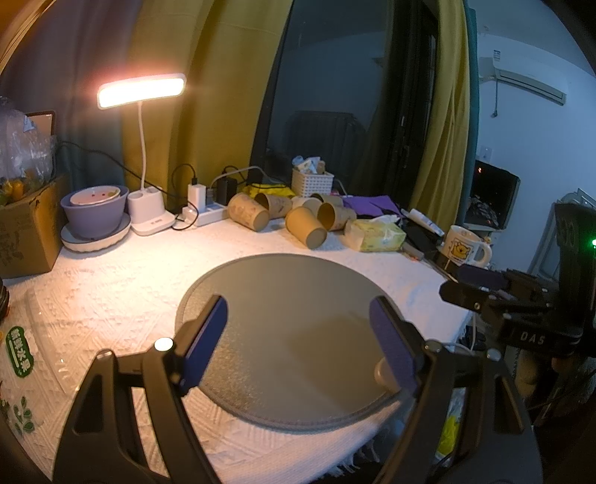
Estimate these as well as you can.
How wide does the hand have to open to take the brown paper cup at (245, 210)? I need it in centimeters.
6 cm.
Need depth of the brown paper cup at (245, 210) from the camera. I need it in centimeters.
49 cm.
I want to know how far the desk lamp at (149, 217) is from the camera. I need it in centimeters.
43 cm.
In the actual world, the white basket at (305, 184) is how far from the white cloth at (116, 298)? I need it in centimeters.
52 cm.
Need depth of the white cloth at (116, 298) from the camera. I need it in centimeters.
23 cm.
